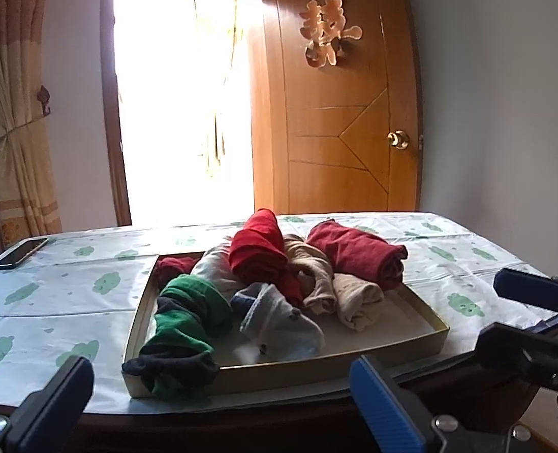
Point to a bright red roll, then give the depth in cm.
(x=260, y=248), 31.1 cm
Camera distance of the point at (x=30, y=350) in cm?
22.9
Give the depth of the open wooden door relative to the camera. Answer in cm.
113.0
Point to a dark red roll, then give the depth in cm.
(x=357, y=253), 34.3 cm
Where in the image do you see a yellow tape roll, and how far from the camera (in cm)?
Yellow tape roll not visible
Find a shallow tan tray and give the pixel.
(x=280, y=372)
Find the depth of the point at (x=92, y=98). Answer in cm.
97.1
